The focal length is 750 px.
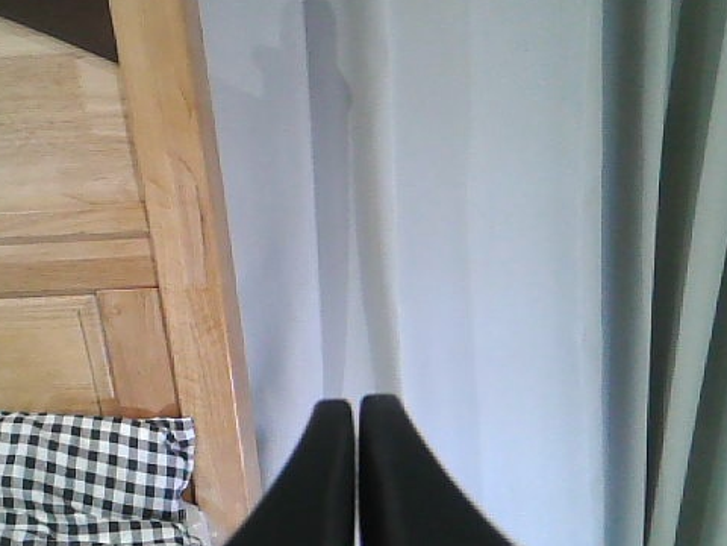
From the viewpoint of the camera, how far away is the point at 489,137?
30.99 inches

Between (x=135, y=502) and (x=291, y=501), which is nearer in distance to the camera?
(x=291, y=501)

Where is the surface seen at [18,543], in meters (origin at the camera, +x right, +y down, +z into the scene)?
(-0.310, 0.243, 0.681)

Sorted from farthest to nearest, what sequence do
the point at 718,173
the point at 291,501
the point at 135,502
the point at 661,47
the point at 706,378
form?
the point at 706,378 → the point at 718,173 → the point at 661,47 → the point at 135,502 → the point at 291,501

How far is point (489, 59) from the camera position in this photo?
0.77 meters

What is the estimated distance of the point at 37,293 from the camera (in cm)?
73.8

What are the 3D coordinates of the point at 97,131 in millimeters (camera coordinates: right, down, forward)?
(-240, -128, 678)

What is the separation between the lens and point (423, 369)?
2.671ft

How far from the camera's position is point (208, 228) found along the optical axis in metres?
0.70

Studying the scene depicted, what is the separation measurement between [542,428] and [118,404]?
466 mm

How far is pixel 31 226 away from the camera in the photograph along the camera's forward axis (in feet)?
2.34

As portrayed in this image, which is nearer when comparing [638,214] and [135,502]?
[135,502]

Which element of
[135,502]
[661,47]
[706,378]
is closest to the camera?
[135,502]

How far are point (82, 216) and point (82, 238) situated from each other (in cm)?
2.3

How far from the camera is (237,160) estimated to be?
81.2cm

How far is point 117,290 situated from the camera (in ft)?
2.41

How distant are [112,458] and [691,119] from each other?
2.396ft

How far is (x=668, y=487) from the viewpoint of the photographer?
1011mm

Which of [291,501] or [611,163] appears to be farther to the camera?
[611,163]

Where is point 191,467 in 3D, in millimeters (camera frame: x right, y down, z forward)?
(-179, 203, 786)

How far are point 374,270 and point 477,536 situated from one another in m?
0.71

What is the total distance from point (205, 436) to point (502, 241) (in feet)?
1.23

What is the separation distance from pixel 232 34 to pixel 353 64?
0.421ft
